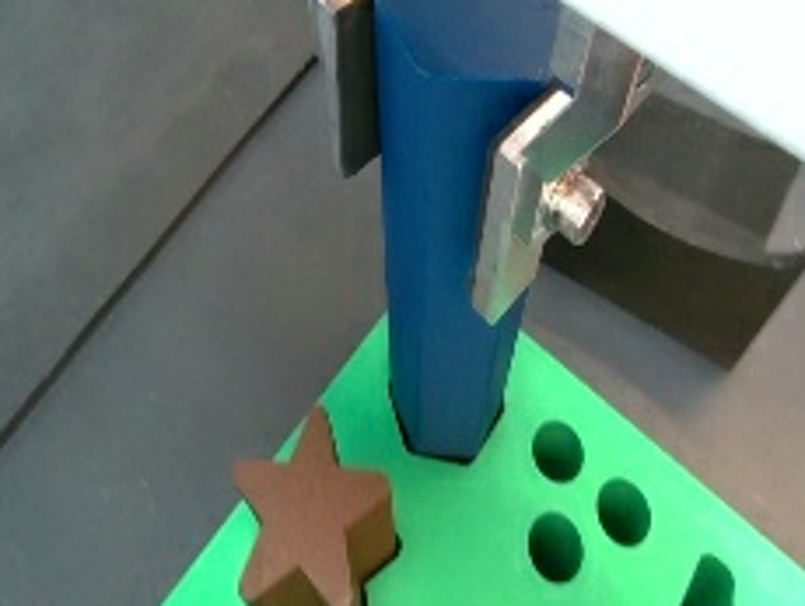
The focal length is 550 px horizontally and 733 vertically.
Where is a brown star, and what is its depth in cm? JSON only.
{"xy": [313, 530], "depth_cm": 17.5}
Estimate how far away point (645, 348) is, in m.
0.313
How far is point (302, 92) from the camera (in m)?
0.412
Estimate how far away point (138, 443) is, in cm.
29.9
